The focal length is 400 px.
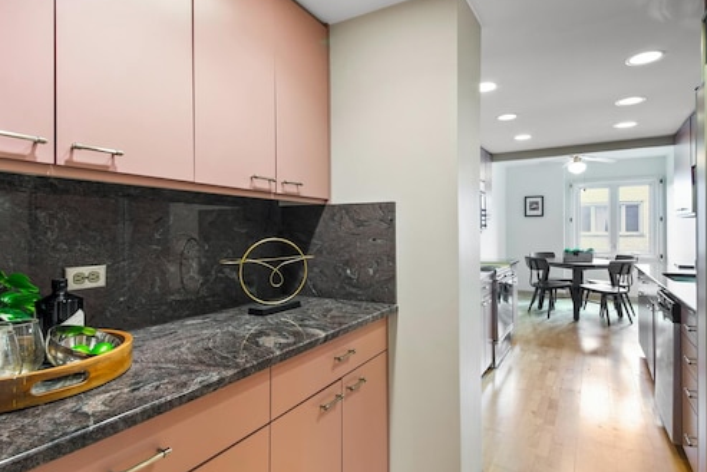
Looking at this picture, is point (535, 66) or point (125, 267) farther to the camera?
point (535, 66)

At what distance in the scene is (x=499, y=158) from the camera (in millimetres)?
5644

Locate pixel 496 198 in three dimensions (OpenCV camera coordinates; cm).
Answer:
(254, -64, 697)

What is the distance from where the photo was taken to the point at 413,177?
1.73m

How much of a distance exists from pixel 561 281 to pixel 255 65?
18.2 ft

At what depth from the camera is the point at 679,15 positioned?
1.95 metres

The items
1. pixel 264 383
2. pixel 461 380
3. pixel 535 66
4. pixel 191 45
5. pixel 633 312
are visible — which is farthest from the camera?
pixel 633 312

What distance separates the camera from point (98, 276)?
54.6 inches

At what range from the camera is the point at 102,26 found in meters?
1.14

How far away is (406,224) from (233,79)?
0.87m

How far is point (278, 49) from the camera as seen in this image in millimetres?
1704

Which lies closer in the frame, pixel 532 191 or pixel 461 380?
pixel 461 380

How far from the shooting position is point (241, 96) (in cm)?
154

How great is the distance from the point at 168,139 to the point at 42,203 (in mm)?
424

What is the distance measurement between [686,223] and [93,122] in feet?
19.2

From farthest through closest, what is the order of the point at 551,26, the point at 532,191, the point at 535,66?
the point at 532,191, the point at 535,66, the point at 551,26

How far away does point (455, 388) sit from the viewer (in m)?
1.61

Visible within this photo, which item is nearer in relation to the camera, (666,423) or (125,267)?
(125,267)

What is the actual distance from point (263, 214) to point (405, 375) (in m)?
1.04

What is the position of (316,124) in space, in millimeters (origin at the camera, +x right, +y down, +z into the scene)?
(-163, -505, 1891)

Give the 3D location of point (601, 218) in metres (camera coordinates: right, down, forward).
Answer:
(4.50, -0.30, 7.03)

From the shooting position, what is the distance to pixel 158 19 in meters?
1.28

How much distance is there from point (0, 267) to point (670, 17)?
2.93 m
